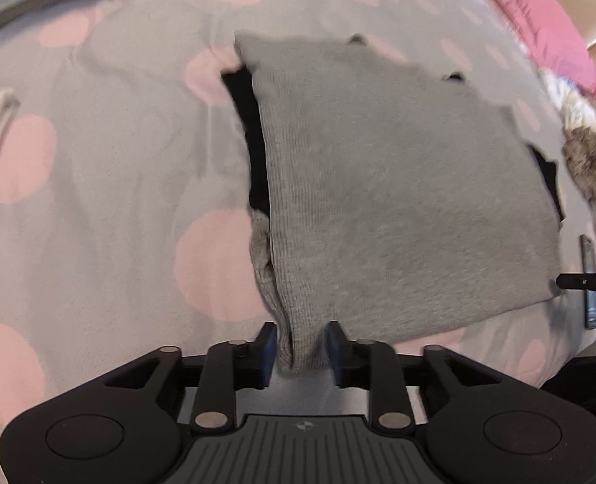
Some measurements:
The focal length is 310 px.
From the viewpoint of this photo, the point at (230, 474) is 1.7 inches away.
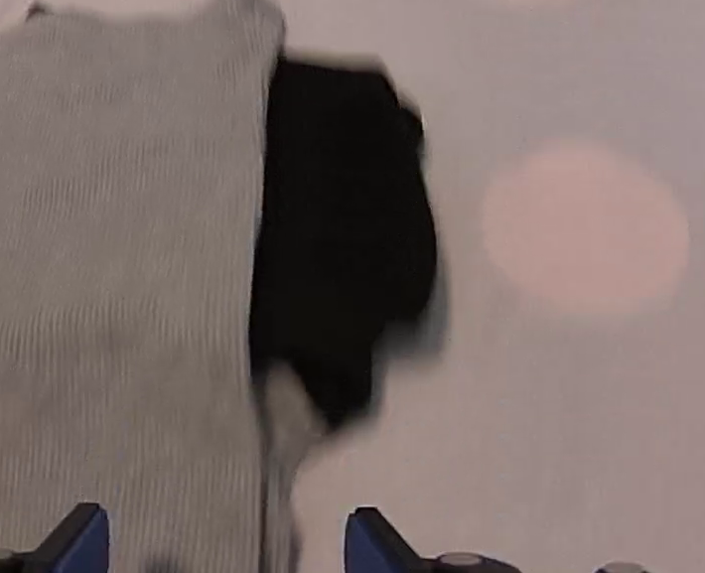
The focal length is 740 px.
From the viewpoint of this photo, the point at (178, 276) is 9.2 inches away.
